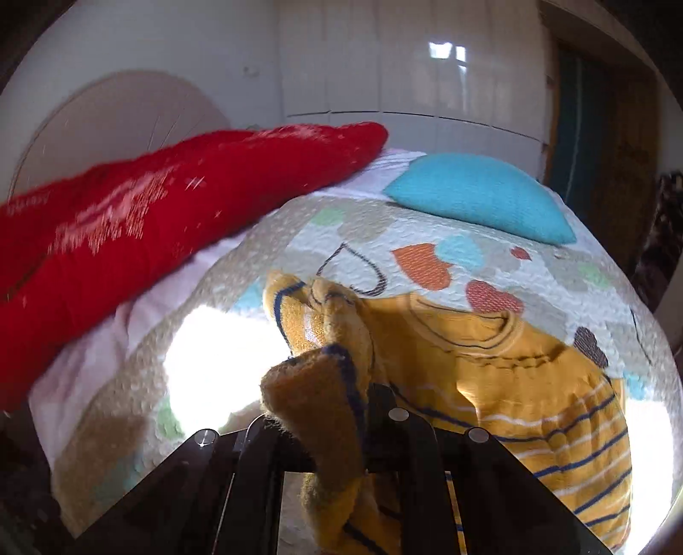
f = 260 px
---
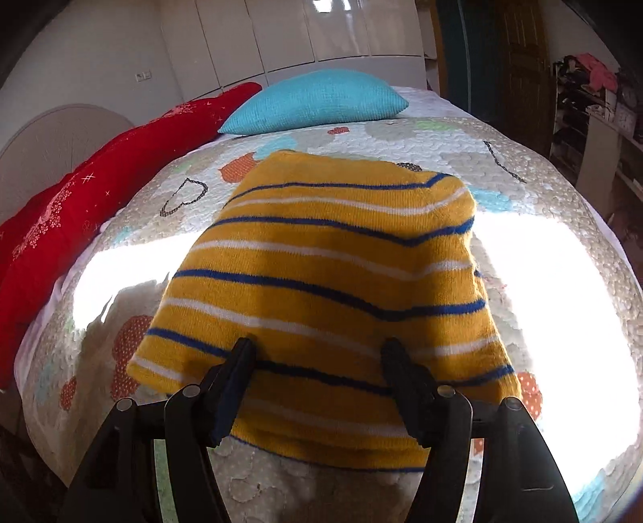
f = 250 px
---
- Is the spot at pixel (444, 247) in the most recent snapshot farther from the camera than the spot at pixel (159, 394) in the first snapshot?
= No.
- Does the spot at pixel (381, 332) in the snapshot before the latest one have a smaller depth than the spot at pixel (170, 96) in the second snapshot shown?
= Yes.
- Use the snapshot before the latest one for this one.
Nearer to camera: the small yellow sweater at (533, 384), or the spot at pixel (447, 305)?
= small yellow sweater at (533, 384)
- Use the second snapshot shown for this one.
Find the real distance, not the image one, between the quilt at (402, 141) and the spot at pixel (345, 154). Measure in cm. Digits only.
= 10.0
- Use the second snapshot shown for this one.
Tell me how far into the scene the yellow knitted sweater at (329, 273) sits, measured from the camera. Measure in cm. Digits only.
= 11.9
